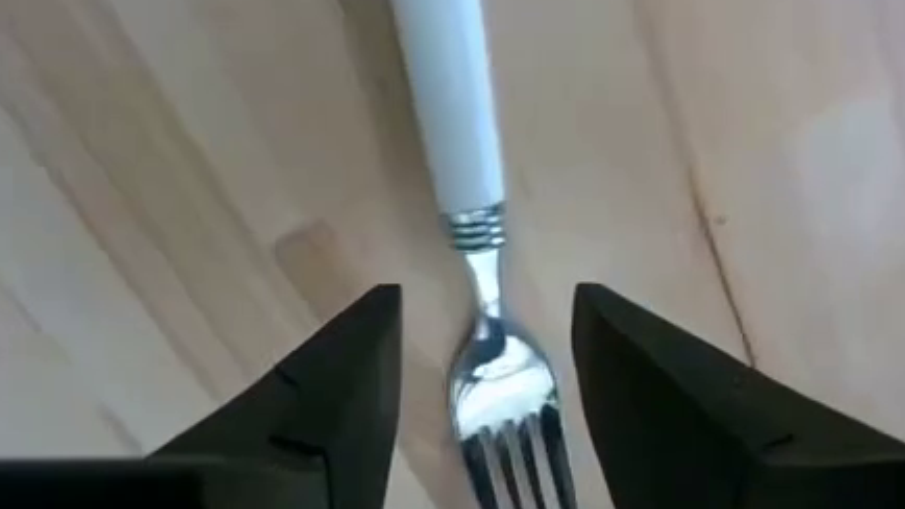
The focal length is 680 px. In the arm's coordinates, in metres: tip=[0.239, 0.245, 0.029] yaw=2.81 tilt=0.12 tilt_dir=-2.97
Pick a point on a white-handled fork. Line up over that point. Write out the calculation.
White-handled fork: pixel (438, 65)
Where the gripper would land: (477, 257)
Error right in the picture ≈ -0.008 m
Error up in the picture ≈ 0.038 m
Picture right, in the arm's axes = (cos(yaw), sin(yaw)) = (cos(2.81), sin(2.81)) = (-0.946, 0.326)
Picture up, in the arm's axes = (-sin(yaw), cos(yaw)) = (-0.326, -0.946)
Move = error right × picture right + error up × picture up = -0.008 × (-0.946, 0.326) + 0.038 × (-0.326, -0.946) = (-0.005, -0.039) m
Target = tip + move = (0.239, 0.245) + (-0.005, -0.039) = (0.234, 0.206) m
Distance to move = √((-0.005)² + (-0.039)²) = 0.039 m
Already lined up (within 0.02 m)? 0.039 ≥ 0.02, so no
